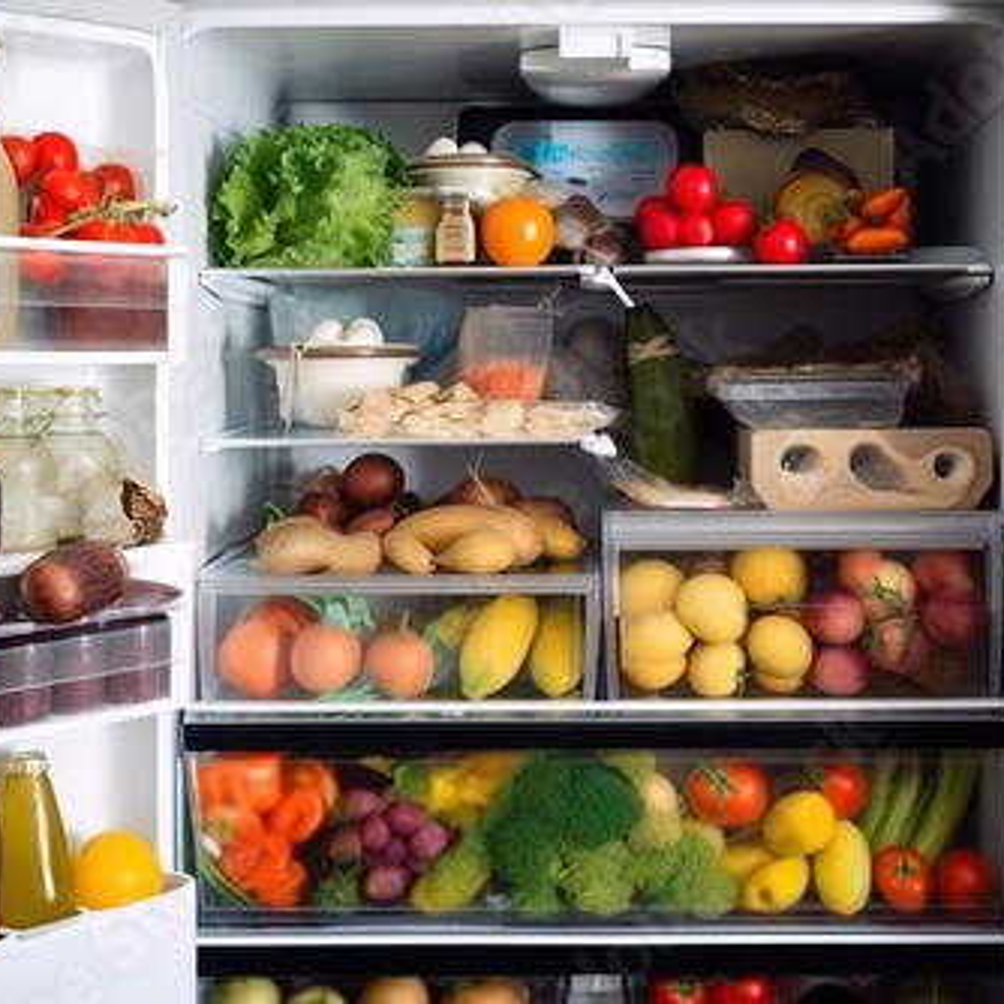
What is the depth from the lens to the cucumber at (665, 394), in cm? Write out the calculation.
Edge pixels: (655, 311), (666, 480)
True span across the view ≈ 23.1 cm
Apparent span = √((666 - 655)² + (480 - 311)²) = 169 px
Focal length ≈ 1720 px
Distance from the camera = focal length × true span / apparent span = 1720 × 23.1 / 169 = 235.1 cm
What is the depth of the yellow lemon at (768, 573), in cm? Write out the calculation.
Edge pixels: (729, 574), (807, 574)
True span across the view ≈ 9.6 cm
Apparent span = 807 - 729 = 78 px
Distance from the camera = focal length × true span / apparent span = 1720 × 9.6 / 78 = 211.7 cm
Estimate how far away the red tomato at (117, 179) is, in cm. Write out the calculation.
Edge pixels: (92, 175), (135, 175)
True span across the view ≈ 5.0 cm
Apparent span = 135 - 92 = 43 px
Distance from the camera = focal length × true span / apparent span = 1720 × 5.0 / 43 = 200.0 cm
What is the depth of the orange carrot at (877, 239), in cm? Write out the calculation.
Edge pixels: (844, 242), (909, 240)
True span across the view ≈ 8.5 cm
Apparent span = √((909 - 844)² + (242 - 240)²) = 65 px
Distance from the camera = focal length × true span / apparent span = 1720 × 8.5 / 65 = 224.9 cm
